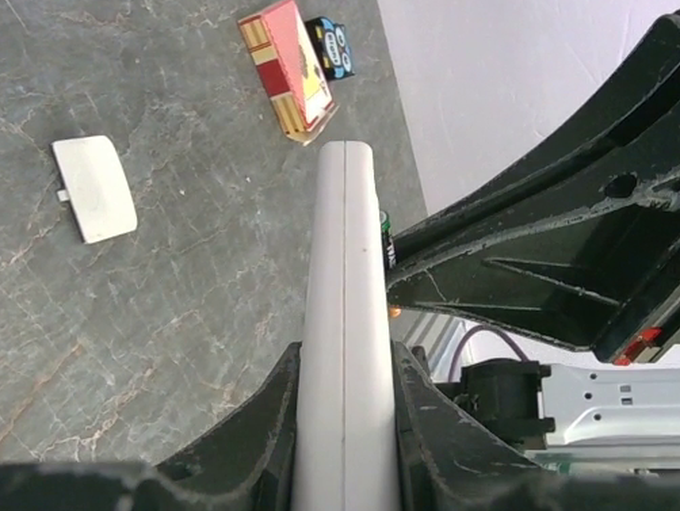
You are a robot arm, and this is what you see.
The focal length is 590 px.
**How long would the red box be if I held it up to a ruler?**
3.9 in

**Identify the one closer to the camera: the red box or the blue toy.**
the red box

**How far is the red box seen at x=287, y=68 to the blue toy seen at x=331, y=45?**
4.0 in

